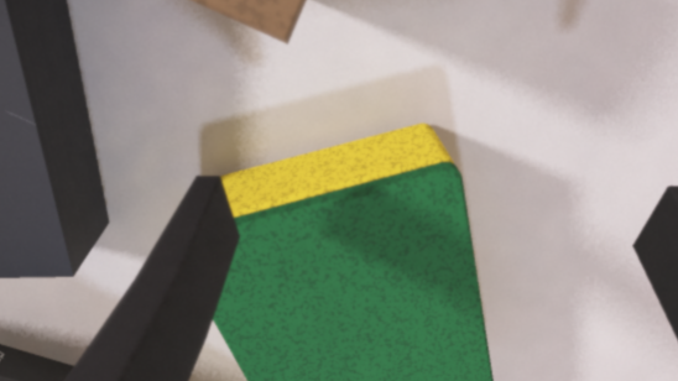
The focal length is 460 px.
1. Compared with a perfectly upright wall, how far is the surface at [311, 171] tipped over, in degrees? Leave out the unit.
0
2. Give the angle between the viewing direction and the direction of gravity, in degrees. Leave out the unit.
31
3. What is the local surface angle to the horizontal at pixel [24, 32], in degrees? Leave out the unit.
90
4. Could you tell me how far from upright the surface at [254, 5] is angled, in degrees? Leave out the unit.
90
